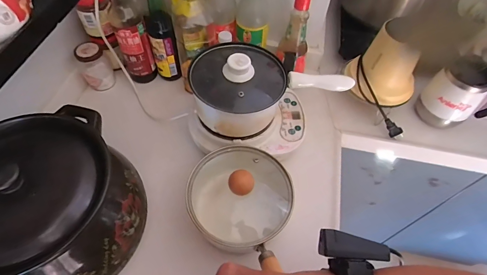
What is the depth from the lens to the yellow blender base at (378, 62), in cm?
62.1
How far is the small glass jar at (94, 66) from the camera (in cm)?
65.6
